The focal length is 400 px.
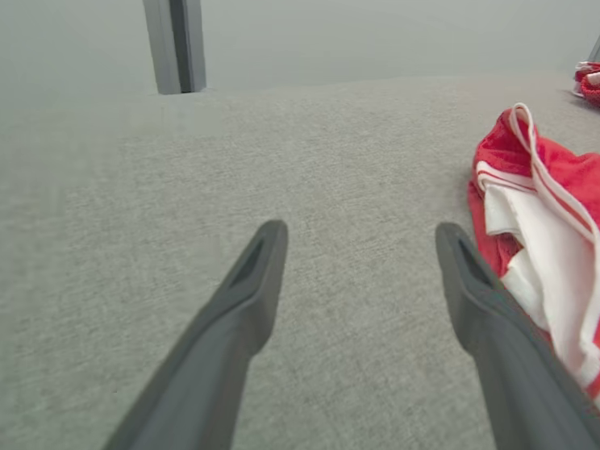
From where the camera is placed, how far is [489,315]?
7.0cm

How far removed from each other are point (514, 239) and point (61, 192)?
21.1 centimetres

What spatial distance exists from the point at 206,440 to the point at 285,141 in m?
0.197

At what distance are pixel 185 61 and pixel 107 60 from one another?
0.098 meters

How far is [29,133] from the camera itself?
0.830 ft

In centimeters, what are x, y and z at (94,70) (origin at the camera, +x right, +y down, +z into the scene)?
(-25.8, -19.7, 54.1)

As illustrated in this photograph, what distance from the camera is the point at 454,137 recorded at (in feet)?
0.857

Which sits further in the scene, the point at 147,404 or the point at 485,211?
the point at 485,211

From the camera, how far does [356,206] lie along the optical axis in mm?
196

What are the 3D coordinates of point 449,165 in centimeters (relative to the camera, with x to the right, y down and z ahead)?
(9.1, -3.6, 23.0)

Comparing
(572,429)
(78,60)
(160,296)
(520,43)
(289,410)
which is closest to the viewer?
(572,429)

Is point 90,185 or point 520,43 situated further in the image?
point 520,43

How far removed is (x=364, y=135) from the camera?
0.256m

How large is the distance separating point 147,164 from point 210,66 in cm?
43.6

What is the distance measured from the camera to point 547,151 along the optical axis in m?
0.190

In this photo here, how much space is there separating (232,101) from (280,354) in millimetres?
202

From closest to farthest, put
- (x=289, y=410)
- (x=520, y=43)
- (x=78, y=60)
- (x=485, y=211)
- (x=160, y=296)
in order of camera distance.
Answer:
(x=289, y=410) < (x=160, y=296) < (x=485, y=211) < (x=78, y=60) < (x=520, y=43)

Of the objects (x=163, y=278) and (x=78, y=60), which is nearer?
(x=163, y=278)

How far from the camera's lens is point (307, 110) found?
280 mm

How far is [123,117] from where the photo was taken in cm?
26.6

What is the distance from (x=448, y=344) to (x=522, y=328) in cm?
7.9

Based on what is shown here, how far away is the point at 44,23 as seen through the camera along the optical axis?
0.492 meters

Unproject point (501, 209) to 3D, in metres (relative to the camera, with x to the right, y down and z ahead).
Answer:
(0.096, -0.007, 0.177)
